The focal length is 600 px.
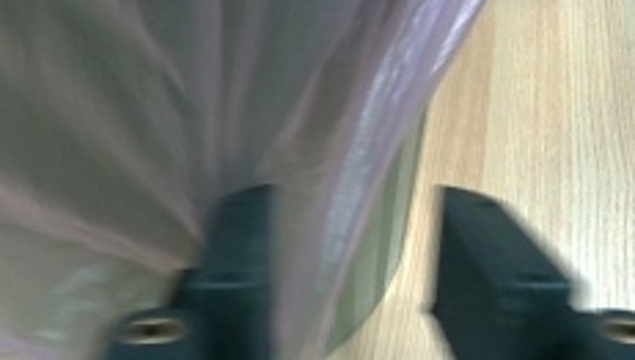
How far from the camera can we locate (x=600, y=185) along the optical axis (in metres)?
0.217

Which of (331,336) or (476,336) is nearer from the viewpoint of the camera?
(476,336)

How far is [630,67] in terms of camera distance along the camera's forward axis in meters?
0.259

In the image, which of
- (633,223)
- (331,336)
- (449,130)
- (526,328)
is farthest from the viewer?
(449,130)

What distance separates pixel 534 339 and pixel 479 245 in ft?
0.051

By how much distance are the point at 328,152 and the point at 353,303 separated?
3.19 inches

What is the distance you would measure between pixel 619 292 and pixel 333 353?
3.65 inches

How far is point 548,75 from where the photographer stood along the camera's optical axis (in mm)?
260

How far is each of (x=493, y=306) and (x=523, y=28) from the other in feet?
0.782

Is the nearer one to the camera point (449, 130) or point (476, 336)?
point (476, 336)

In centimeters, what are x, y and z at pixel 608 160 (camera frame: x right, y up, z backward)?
(10.8, 0.7, -22.4)

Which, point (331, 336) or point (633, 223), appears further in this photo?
point (633, 223)

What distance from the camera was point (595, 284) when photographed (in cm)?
19.0

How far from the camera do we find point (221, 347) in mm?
82

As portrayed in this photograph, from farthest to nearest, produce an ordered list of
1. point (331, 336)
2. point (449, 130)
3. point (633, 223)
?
point (449, 130)
point (633, 223)
point (331, 336)

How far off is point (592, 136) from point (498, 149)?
0.119 feet

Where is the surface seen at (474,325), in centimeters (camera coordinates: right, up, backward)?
(2.1, -2.0, -8.0)

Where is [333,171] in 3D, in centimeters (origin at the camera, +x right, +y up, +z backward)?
(0.3, 0.1, -11.9)

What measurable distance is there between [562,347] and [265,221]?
4.9cm

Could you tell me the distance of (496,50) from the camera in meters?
0.275

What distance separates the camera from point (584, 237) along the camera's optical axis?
0.203 meters

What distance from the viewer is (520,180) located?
0.223 metres

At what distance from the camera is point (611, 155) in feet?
0.743
